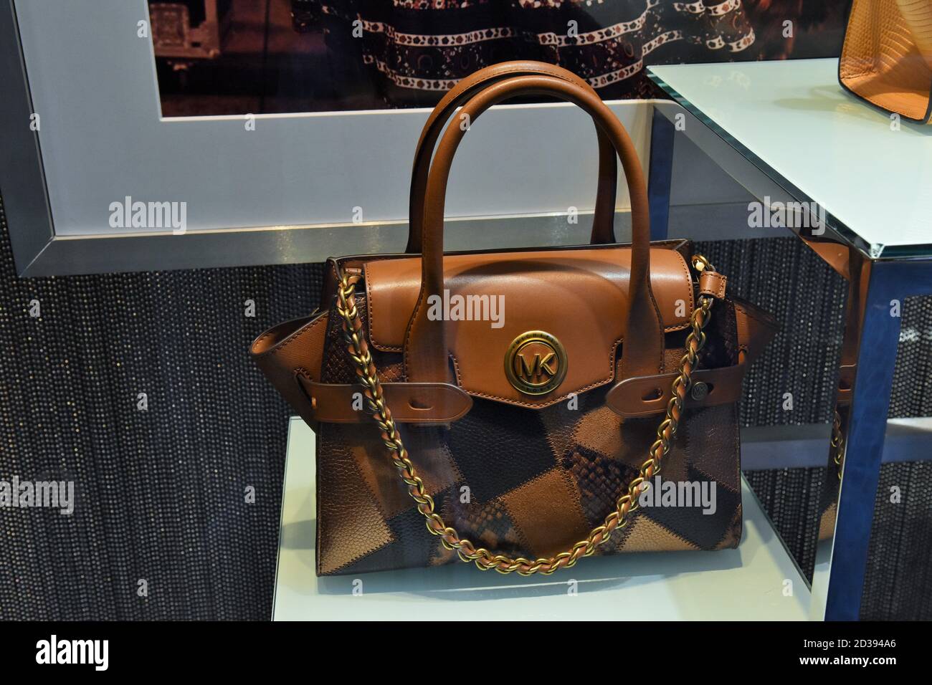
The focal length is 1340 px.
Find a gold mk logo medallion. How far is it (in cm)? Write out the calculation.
Position in the image: (536, 362)
Edges: (531, 394), (540, 331)
Size in the image = √((540 - 531)² + (394 - 331)²) = 64 px
Physical size ≈ 4.4 cm
Distance from the camera = focal length · physical size / size in the image = 1340 · 4.4 / 64 = 92.1 cm
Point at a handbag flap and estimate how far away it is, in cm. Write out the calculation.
Position in the image: (525, 309)
Edges: (369, 319), (690, 312)
Size in the image = √((690 - 369)² + (319 - 312)²) = 321 px
Physical size ≈ 22.1 cm
Distance from the camera = focal length · physical size / size in the image = 1340 · 22.1 / 321 = 92.3 cm
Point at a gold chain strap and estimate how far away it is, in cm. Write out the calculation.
Position in the image: (418, 485)
Edges: (378, 426), (661, 459)
Size in the image = √((661 - 378)² + (459 - 426)²) = 285 px
Physical size ≈ 19.9 cm
Distance from the camera = focal length · physical size / size in the image = 1340 · 19.9 / 285 = 93.6 cm
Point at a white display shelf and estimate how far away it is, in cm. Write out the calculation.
Position in the image: (537, 597)
Edges: (279, 560), (809, 594)
Size in the image = √((809 - 279)² + (594 - 560)²) = 531 px
Physical size ≈ 38.9 cm
Distance from the camera = focal length · physical size / size in the image = 1340 · 38.9 / 531 = 98.2 cm
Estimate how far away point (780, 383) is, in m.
1.29
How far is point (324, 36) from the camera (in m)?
1.04
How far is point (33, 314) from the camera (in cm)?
115.5
